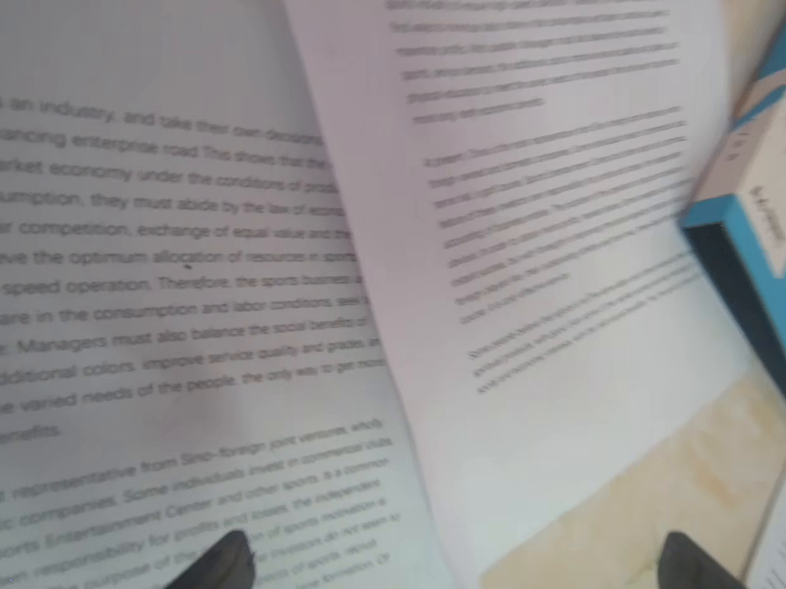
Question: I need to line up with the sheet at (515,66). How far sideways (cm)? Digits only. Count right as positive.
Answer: 2.6

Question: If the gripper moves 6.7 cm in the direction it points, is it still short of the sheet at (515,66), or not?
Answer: yes

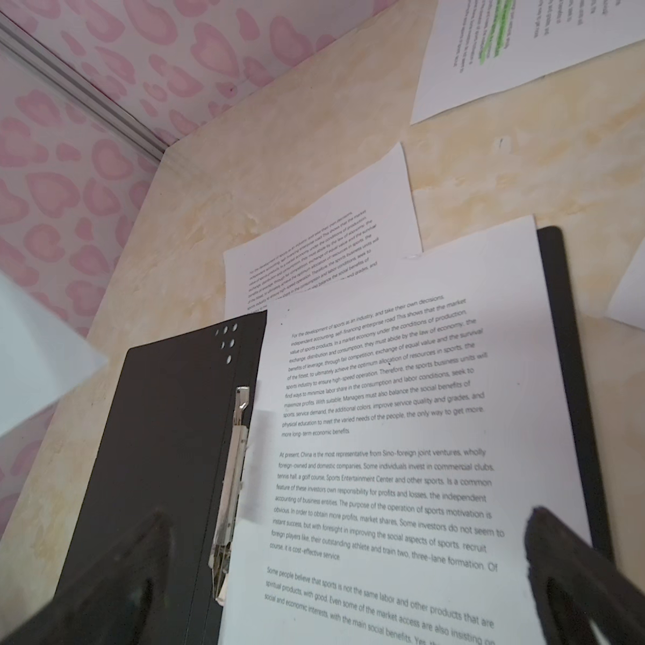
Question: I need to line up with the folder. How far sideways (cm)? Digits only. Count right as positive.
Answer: -16.8

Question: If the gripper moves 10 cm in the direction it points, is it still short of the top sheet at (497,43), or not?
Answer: yes

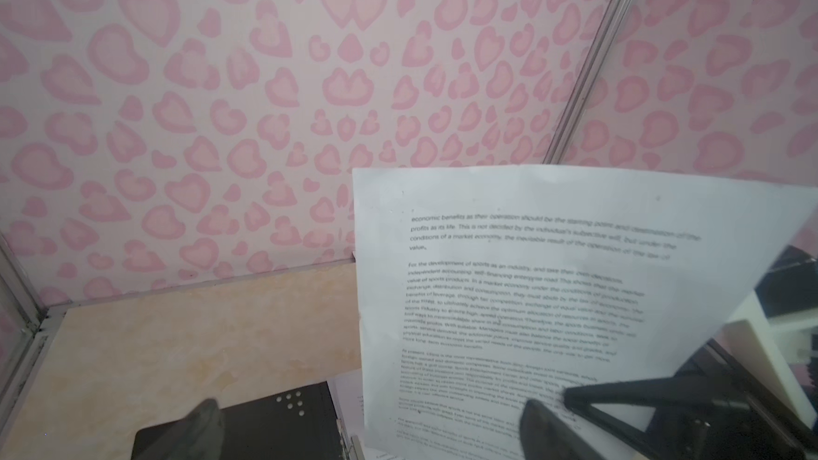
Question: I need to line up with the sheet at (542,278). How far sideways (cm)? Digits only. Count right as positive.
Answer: 11.2

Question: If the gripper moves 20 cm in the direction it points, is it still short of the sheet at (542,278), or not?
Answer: no

